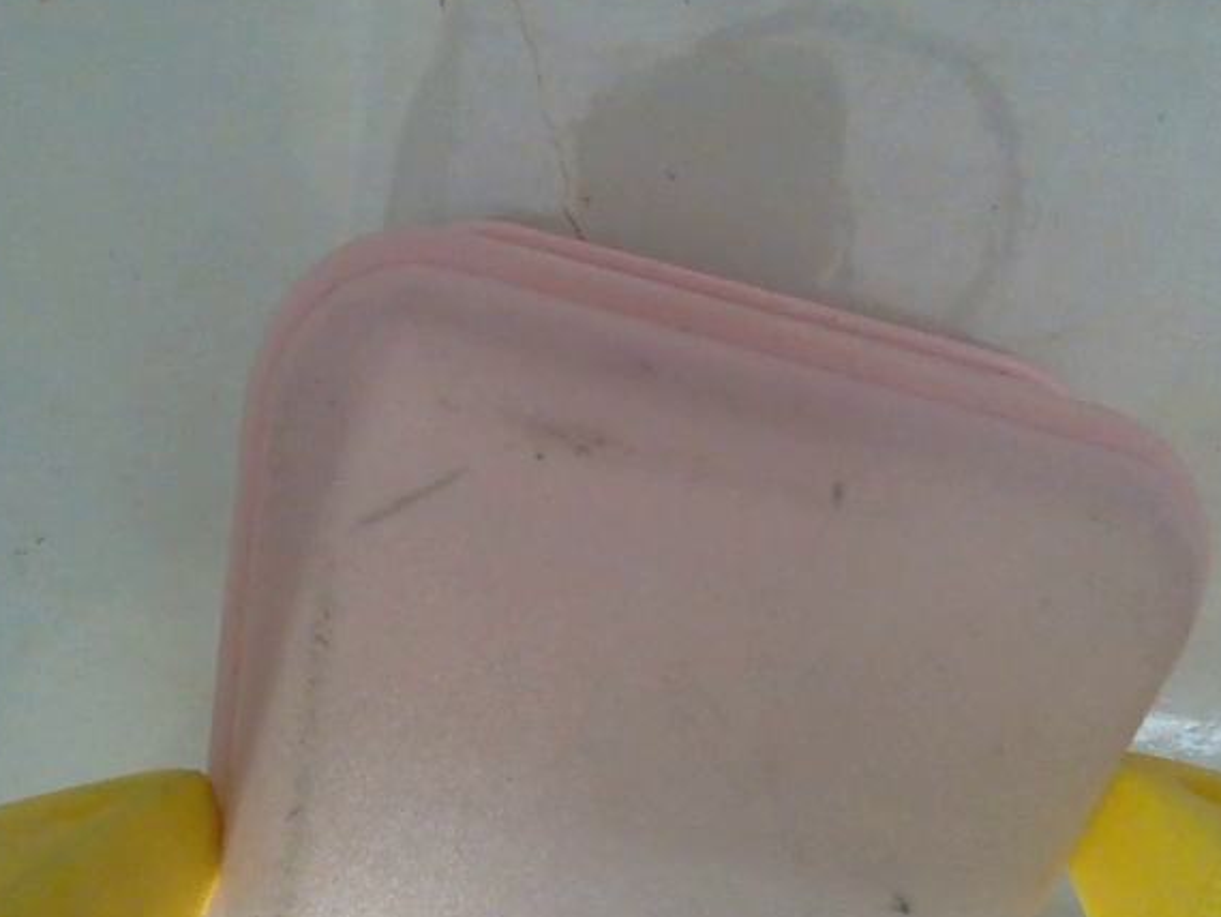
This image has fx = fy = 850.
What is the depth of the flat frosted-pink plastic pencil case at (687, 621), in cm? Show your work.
True size ≈ 9.7 cm
Edges: (227, 609), (1186, 635)
Apparent size = √((1186 − 227)² + (635 − 609)²) = 959 px
Distance = focal length × true size / apparent size = 850 × 9.7 / 959 = 8.6 cm
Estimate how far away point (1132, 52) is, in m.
0.08
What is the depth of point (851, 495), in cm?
7.8
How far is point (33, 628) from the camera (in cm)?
11.9
